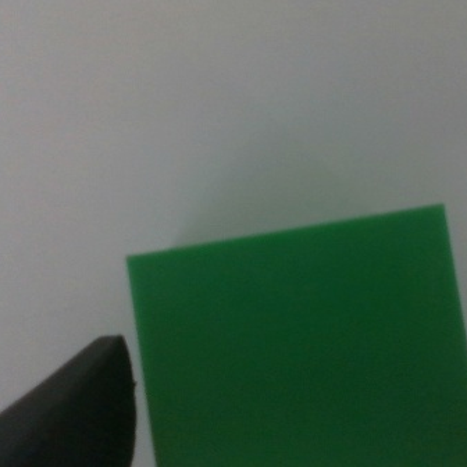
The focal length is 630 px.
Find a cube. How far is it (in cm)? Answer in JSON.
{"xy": [303, 342], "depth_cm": 10.5}
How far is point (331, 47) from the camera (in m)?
0.160
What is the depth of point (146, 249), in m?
0.151
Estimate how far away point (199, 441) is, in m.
0.103
